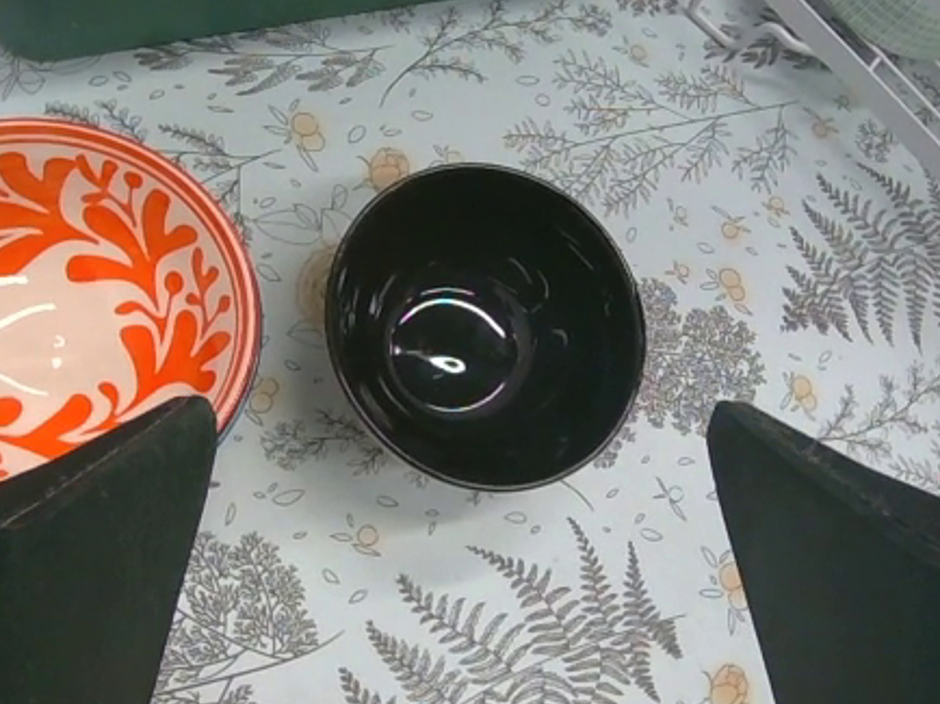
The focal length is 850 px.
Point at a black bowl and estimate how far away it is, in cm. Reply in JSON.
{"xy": [481, 302], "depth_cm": 32.8}
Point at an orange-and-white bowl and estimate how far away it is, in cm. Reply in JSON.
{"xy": [20, 284], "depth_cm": 26.8}
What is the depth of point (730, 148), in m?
0.412
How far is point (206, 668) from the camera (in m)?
0.282
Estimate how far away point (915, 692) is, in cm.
8.2
